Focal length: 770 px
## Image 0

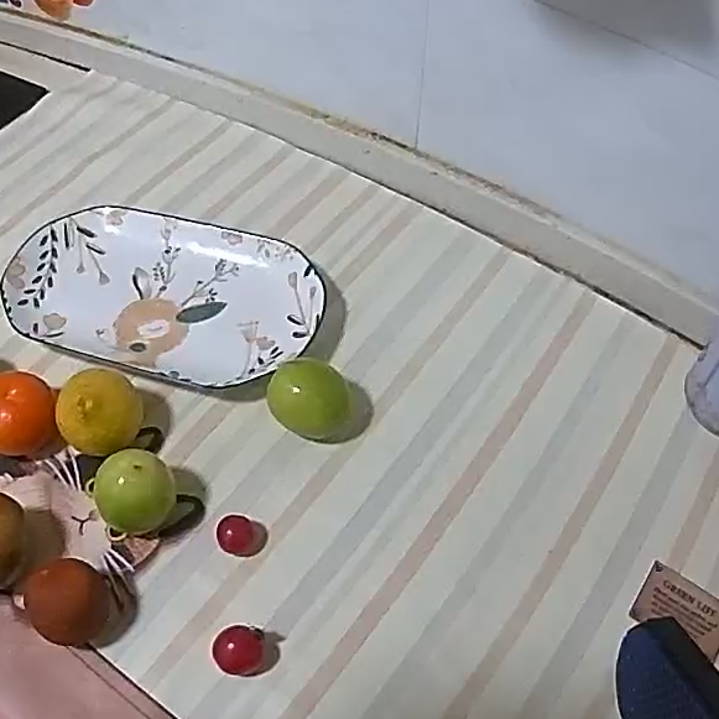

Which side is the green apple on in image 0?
left
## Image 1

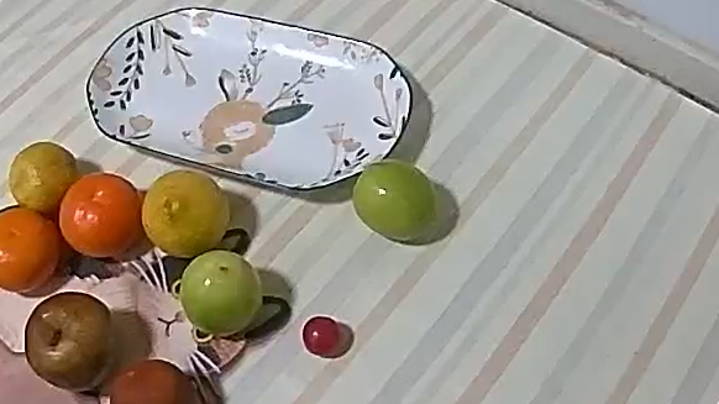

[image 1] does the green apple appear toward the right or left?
left
